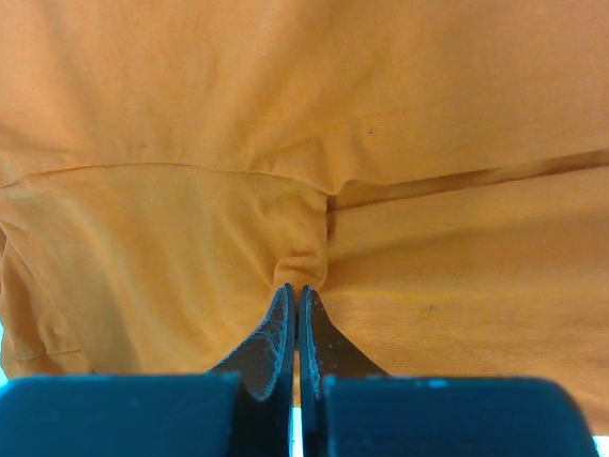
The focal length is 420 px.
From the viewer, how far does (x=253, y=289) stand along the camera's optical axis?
182 millimetres

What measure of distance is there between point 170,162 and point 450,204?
11.6 cm

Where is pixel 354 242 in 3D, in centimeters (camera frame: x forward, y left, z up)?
(16.2, -1.9, -0.5)

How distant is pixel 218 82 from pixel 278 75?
0.027 metres

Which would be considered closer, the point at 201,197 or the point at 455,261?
the point at 455,261

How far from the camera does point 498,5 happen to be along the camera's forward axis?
12.7cm

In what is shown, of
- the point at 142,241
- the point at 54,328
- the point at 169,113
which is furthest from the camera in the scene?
the point at 54,328

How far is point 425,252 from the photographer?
0.510ft

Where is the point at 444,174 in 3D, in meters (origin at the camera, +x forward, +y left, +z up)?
(0.145, -0.049, 0.018)

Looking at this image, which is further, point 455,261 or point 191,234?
point 191,234

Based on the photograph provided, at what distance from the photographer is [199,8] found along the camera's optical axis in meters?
0.159

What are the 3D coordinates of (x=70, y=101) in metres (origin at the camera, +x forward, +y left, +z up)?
(0.185, 0.104, 0.056)

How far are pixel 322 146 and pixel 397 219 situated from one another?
3.9 centimetres

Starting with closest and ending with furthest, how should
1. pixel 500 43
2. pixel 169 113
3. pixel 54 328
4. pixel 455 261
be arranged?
pixel 500 43, pixel 455 261, pixel 169 113, pixel 54 328

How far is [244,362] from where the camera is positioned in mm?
84

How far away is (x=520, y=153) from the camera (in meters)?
0.135

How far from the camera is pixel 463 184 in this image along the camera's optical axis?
0.479 ft

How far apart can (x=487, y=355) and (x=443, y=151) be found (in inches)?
3.09

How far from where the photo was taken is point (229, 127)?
16.1 cm

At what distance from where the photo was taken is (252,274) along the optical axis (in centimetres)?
18.0

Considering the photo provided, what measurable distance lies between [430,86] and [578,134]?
47 mm

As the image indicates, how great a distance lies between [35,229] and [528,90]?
0.233 meters
